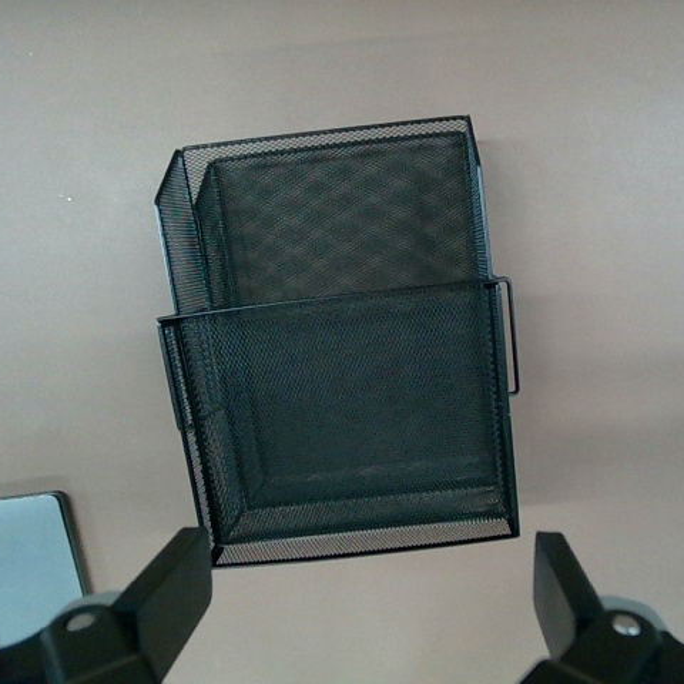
the basket near column 332, row 341 in-plane TCP correction (inches; use signs: + is right and up):
-2.6, 0.7
the basket near column 332, row 341 forward separation from the jaw tips along the gripper's pointing direction (inches):
15.3
